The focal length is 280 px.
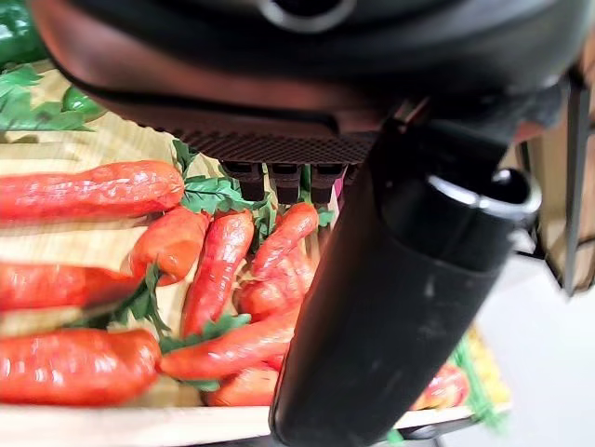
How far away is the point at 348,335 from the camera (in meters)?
0.06

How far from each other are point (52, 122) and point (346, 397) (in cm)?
24.0

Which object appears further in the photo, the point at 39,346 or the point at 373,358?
the point at 39,346

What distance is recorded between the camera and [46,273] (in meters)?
0.15

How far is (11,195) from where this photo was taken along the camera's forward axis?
0.508 ft

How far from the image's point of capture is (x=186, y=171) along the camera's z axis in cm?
26.6

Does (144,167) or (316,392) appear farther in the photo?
(144,167)

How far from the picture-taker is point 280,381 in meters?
0.09

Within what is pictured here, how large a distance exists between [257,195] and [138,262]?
0.10 metres

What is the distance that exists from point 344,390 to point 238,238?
20.8 centimetres

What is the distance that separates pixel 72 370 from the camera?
131 millimetres

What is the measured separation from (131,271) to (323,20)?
0.667 ft

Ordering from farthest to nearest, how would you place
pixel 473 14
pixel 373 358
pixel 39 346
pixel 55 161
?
pixel 55 161
pixel 39 346
pixel 373 358
pixel 473 14

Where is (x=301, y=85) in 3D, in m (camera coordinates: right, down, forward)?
(-0.002, -0.025, 0.048)

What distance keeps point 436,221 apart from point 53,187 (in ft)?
0.72

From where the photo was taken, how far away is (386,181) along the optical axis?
0.05 metres

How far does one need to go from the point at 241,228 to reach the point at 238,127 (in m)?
0.21

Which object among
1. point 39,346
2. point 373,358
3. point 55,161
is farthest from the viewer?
point 55,161

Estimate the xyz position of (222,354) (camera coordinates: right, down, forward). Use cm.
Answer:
(-5.9, 7.8, 18.3)

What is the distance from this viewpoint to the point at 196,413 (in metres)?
0.15

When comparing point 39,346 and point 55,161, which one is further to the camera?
point 55,161

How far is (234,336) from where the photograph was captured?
7.71 inches

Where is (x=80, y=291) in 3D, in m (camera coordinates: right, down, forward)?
(-0.130, 0.032, 0.157)
